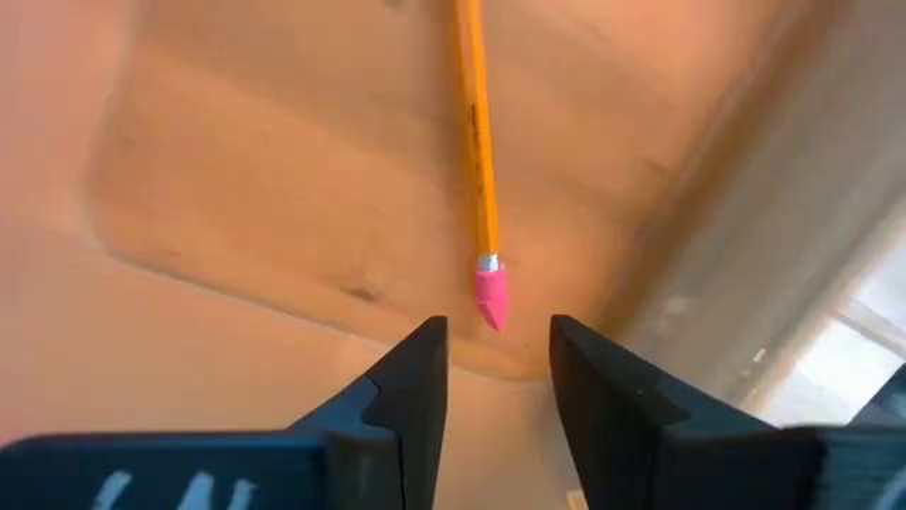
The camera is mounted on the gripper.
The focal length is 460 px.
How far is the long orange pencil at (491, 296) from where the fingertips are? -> 59 millimetres.
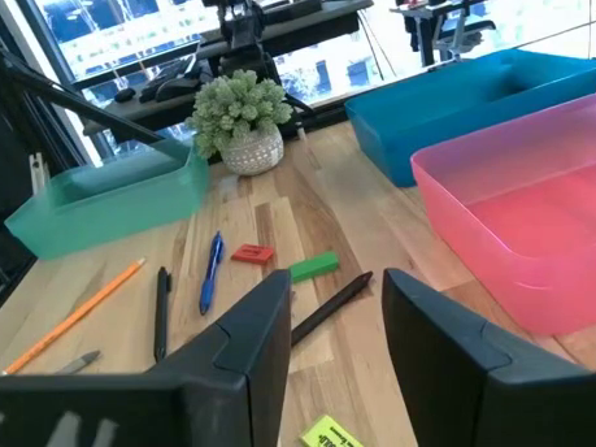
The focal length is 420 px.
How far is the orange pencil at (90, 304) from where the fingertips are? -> 401 millimetres.
